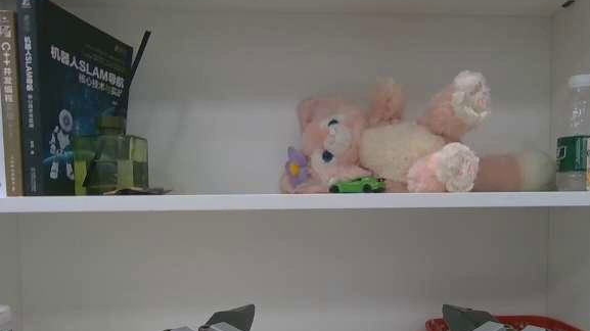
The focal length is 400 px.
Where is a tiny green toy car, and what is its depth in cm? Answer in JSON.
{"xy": [366, 184], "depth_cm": 55.2}
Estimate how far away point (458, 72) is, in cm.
72.6
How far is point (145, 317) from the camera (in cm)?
71.7
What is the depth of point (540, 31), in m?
0.732
